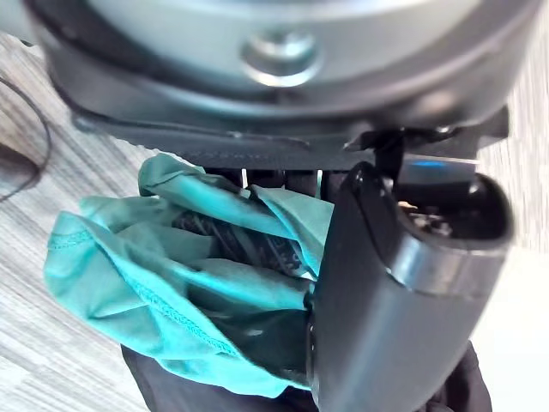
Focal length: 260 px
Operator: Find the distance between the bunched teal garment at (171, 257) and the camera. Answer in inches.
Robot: 3 inches
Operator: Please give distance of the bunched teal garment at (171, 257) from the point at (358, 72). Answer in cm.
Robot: 8 centimeters
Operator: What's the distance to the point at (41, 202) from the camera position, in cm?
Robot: 49 centimeters
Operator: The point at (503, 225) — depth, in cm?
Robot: 5 centimeters
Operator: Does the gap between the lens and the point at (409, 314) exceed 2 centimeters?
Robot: Yes
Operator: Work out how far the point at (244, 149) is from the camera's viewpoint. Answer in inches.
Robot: 3 inches
